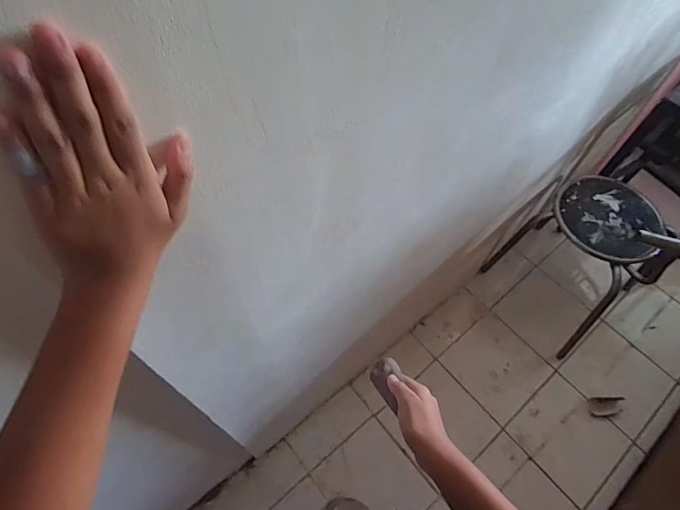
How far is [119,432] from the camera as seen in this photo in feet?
4.159

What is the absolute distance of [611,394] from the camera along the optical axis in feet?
5.423

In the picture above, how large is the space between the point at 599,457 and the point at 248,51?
1.795 metres

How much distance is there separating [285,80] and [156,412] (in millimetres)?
1278

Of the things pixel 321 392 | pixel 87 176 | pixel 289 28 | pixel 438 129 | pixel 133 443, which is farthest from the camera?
pixel 321 392

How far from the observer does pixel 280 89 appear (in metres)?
0.342

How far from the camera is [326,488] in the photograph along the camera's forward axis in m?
1.459

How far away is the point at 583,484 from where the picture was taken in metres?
1.509

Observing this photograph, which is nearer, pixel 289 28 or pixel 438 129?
pixel 289 28

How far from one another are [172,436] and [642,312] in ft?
6.226

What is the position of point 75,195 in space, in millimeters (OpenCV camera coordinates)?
(-161, -37, 259)

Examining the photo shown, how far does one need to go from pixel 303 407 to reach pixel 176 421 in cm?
40.8

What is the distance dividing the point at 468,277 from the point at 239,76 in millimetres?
1590

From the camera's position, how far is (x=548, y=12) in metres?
0.614

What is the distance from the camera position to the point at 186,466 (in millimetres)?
1382

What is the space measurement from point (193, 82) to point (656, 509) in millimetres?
1593

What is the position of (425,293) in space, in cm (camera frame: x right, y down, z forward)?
(33.5, 14.7, 171.8)

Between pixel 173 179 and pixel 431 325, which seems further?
pixel 431 325

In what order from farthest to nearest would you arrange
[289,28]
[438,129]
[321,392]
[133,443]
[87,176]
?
1. [321,392]
2. [133,443]
3. [438,129]
4. [289,28]
5. [87,176]

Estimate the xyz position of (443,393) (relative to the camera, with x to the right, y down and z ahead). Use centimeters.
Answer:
(38.7, 51.7, 166.4)

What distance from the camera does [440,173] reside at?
751 mm

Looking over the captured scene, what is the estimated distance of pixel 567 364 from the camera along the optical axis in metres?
1.688

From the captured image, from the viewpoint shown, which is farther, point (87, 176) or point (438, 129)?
point (438, 129)
